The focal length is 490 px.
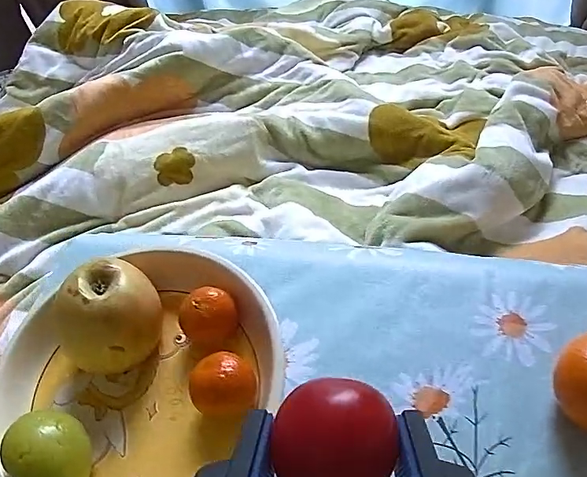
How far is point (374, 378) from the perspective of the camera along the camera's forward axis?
0.881 ft

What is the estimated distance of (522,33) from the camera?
959 millimetres

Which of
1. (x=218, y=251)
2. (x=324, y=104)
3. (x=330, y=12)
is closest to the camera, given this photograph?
(x=218, y=251)

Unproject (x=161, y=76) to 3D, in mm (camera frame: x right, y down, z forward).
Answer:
(-238, -296, 818)

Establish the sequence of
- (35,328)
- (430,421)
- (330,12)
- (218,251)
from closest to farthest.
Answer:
1. (430,421)
2. (35,328)
3. (218,251)
4. (330,12)

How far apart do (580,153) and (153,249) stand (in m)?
0.675

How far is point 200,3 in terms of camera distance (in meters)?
1.445

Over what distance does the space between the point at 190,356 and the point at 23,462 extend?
0.408 feet

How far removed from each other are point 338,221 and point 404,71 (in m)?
0.459

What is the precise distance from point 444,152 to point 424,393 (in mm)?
454

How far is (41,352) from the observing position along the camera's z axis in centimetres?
30.1

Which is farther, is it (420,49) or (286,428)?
(420,49)

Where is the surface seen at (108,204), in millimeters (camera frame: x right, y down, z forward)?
(-289, -59, 723)

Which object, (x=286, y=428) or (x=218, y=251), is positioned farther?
(x=218, y=251)

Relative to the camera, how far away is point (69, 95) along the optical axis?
2.614 ft

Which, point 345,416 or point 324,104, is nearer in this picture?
point 345,416

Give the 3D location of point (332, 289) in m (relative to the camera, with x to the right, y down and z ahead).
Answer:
(0.026, 0.034, 0.319)

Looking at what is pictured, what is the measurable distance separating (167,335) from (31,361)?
0.341 ft

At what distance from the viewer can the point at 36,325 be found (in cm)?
30.2

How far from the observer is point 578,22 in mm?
1118

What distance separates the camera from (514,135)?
611mm

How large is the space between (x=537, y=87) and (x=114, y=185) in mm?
693

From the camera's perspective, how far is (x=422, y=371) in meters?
0.266
